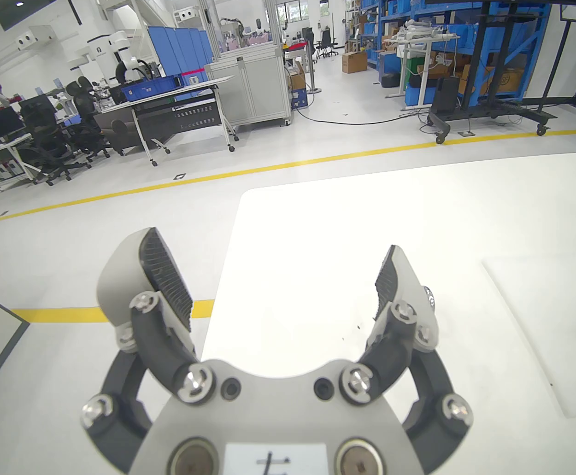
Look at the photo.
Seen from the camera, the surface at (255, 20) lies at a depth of 8.0 feet.
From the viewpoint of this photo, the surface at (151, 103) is 8.3 feet away.
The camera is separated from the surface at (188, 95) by 8.3 feet.
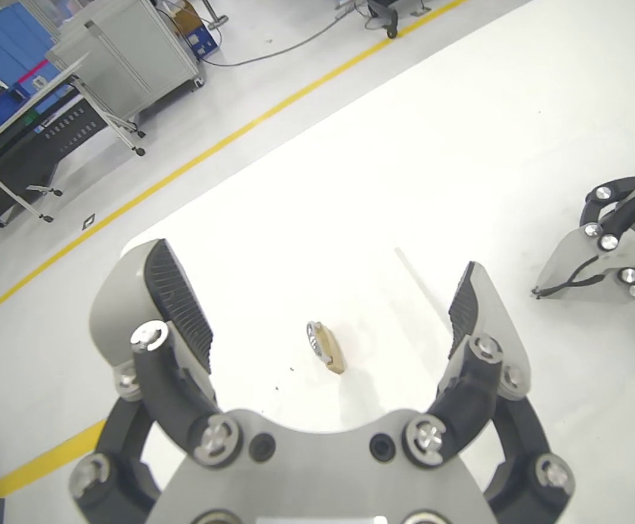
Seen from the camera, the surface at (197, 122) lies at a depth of 7.4 feet.
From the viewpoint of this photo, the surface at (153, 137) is 8.0 feet away.
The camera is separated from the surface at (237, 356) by 1.1 feet.
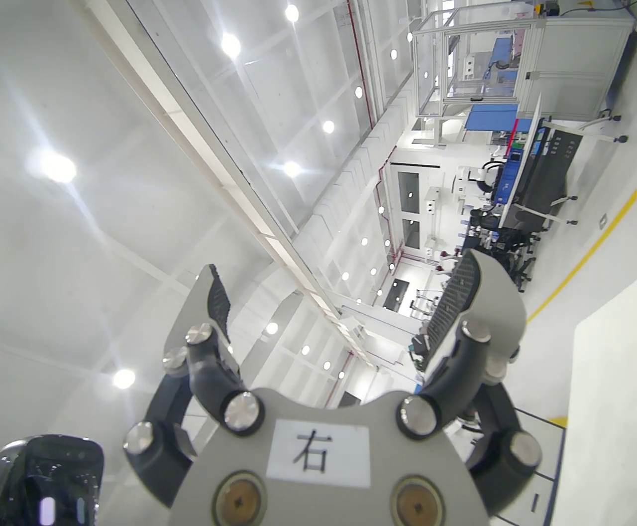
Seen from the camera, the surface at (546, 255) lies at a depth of 10.8 feet.
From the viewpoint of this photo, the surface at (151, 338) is 11.4 feet away.
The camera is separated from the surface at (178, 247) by 11.3 feet.
